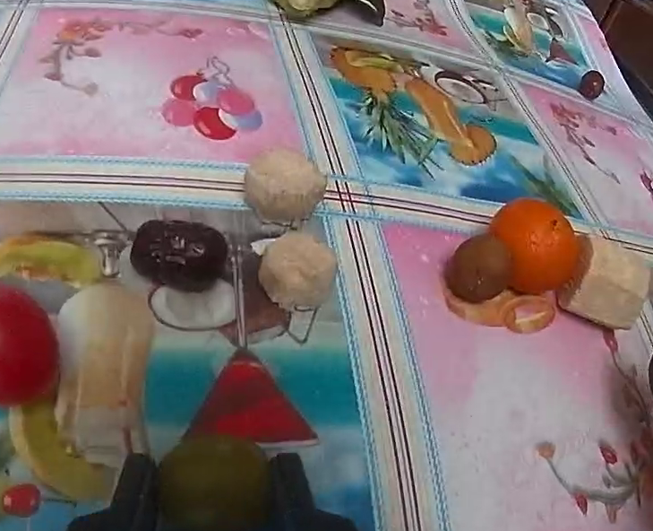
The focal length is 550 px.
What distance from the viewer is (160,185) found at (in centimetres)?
17.8

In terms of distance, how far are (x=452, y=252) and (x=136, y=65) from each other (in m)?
0.154

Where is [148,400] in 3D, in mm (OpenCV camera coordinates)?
(-45, 34, 131)

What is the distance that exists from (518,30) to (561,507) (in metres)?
0.373

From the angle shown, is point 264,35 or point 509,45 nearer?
point 264,35

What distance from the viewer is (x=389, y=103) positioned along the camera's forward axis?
259mm

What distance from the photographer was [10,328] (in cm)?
10.6

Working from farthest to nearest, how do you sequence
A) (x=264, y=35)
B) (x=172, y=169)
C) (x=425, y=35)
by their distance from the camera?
(x=425, y=35)
(x=264, y=35)
(x=172, y=169)

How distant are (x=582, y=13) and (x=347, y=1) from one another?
28.0 centimetres

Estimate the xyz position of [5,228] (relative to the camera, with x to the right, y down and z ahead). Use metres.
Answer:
(-0.097, -0.014, 0.148)

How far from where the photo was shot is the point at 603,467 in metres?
0.165

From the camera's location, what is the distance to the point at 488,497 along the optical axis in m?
0.144

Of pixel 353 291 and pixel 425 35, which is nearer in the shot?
pixel 353 291

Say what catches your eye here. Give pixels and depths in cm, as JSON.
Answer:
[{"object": "round green fruit", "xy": [216, 505], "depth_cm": 10.4}, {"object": "brown fruit", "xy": [478, 267], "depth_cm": 17.7}]

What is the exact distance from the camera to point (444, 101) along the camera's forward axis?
280mm

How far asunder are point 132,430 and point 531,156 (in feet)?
0.787

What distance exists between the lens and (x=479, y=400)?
164 millimetres

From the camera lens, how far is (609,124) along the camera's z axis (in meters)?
0.356
